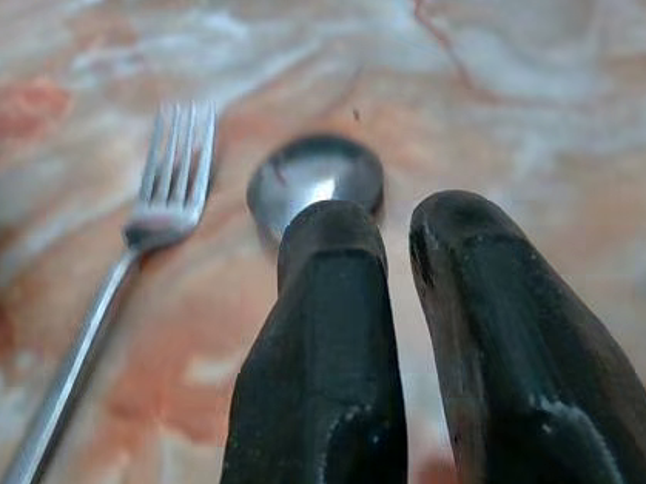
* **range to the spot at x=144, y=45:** 27.4 centimeters
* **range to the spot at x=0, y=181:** 22.2 centimeters
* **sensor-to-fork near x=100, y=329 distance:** 16.8 centimeters
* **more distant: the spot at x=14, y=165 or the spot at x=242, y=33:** the spot at x=242, y=33
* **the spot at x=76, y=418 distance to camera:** 15.2 centimeters
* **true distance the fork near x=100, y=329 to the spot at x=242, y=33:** 15.3 centimeters
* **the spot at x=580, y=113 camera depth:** 20.2 centimeters
